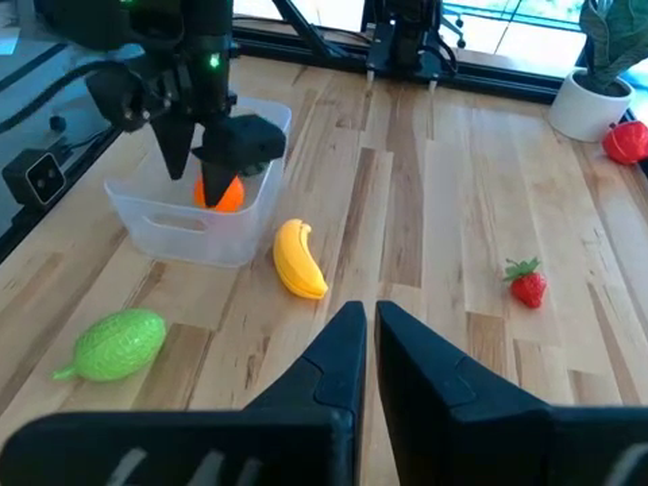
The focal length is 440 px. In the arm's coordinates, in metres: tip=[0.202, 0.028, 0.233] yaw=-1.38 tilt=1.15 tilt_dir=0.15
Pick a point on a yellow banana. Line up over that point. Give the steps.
Yellow banana: pixel (299, 258)
Going straight down, the gripper lands: below the picture
Gap right in the picture ≈ -0.019 m
Gap up in the picture ≈ 0.220 m
Picture right, in the arm's axes = (cos(yaw), sin(yaw)) = (cos(-1.38), sin(-1.38)) = (0.190, -0.982)
Picture up, in the arm's axes = (-sin(yaw), cos(yaw)) = (0.982, 0.190)
Move = gap right × picture right + gap up × picture up = -0.019 × (0.190, -0.982) + 0.220 × (0.982, 0.190) = (0.212, 0.060) m
New position = tip + move = (0.202, 0.028) + (0.212, 0.060) = (0.414, 0.088) m
Length of the move = √(0.212² + 0.060²) = 0.220 m
Already lined up (within 0.02 m)? 0.220 ≥ 0.02, so no
